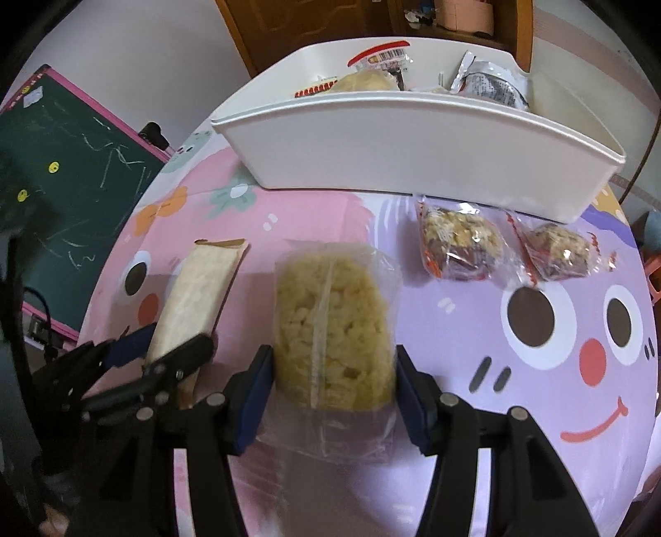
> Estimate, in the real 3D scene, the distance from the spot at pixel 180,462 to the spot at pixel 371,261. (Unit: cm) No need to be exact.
19
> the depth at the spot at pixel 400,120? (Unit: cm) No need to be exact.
12
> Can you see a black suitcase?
No.
